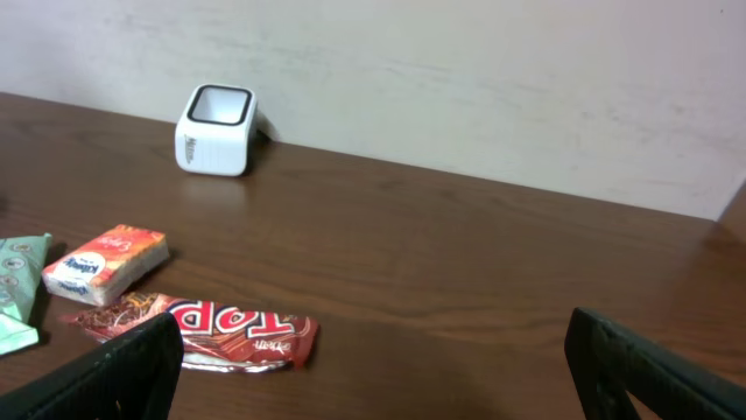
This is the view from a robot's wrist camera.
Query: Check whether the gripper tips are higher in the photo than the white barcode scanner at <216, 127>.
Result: No.
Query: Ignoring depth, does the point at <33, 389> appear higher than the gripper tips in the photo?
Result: No.
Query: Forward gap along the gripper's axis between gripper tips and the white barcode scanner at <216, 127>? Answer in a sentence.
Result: The approach depth from the fingertips to the white barcode scanner at <216, 127> is about 38.3 cm.
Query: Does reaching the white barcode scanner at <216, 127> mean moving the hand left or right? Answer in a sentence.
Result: To center on the white barcode scanner at <216, 127>, the arm must translate left.
